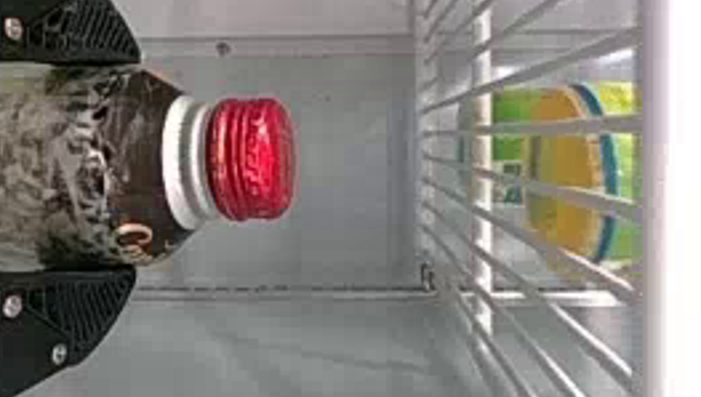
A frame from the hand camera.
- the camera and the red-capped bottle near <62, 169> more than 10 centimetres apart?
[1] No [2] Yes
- 2
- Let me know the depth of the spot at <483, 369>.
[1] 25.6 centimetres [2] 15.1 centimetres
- 1
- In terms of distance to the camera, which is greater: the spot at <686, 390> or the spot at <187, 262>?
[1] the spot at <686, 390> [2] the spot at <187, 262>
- 2
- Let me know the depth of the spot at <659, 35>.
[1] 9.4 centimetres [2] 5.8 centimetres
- 1
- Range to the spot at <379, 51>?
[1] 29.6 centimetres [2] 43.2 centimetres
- 2
